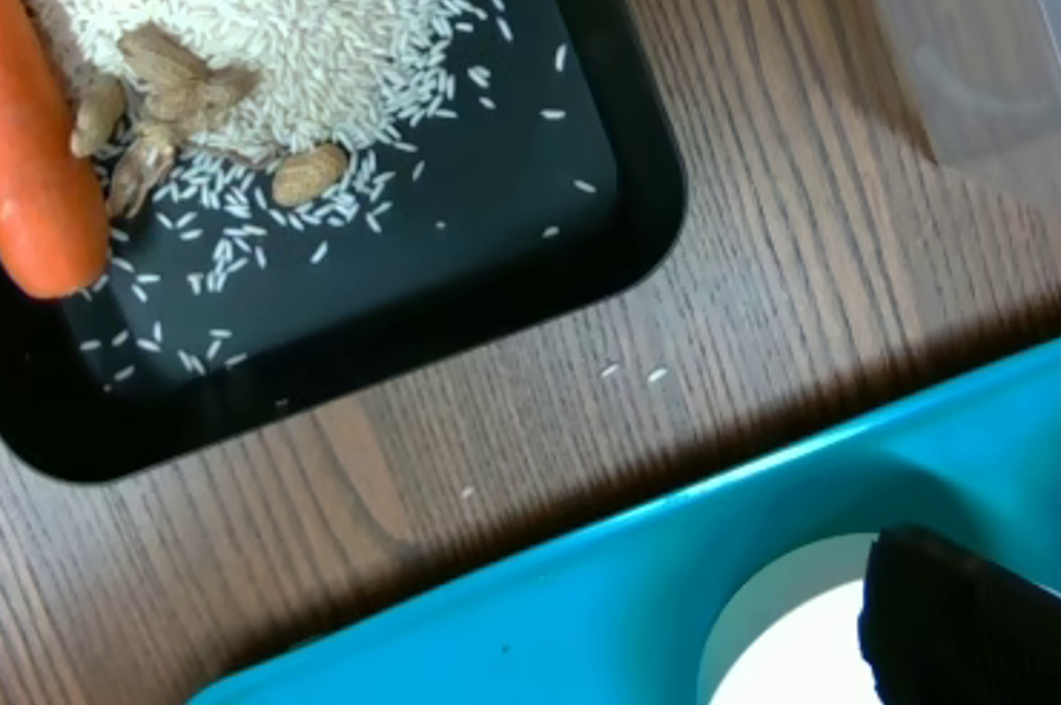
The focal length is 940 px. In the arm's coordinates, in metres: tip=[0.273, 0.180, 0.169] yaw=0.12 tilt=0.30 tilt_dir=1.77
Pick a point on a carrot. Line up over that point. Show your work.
Carrot: at (35, 184)
Where the gripper would land: (435, 258)
Offset right in the picture ≈ -0.103 m
Offset up in the picture ≈ 0.022 m
Picture right, in the arm's axes = (cos(yaw), sin(yaw)) = (cos(0.12), sin(0.12)) = (0.993, 0.120)
Picture up, in the arm's axes = (-sin(yaw), cos(yaw)) = (-0.120, 0.993)
Move = offset right × picture right + offset up × picture up = -0.103 × (0.993, 0.120) + 0.022 × (-0.120, 0.993) = (-0.105, 0.009) m
Target = tip + move = (0.273, 0.180) + (-0.105, 0.009) = (0.168, 0.189) m
Length of the move = √((-0.105)² + 0.009²) = 0.105 m
Already lined up (within 0.02 m)? 0.105 ≥ 0.02, so no
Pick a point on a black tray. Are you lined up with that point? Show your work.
Black tray: at (437, 285)
Where the gripper would land: (435, 258)
Offset right in the picture ≈ 0.001 m
Offset up in the picture ≈ -0.008 m
Picture right, in the arm's axes = (cos(yaw), sin(yaw)) = (cos(0.12), sin(0.12)) = (0.993, 0.120)
Picture up, in the arm's axes = (-sin(yaw), cos(yaw)) = (-0.120, 0.993)
Move = offset right × picture right + offset up × picture up = 0.001 × (0.993, 0.120) + (-0.008) × (-0.120, 0.993) = (0.002, -0.008) m
Target = tip + move = (0.273, 0.180) + (0.002, -0.008) = (0.275, 0.172) m
Length of the move = √(0.002² + (-0.008)²) = 0.008 m
Lined up (within 0.02 m)? 0.008 < 0.02, so yes
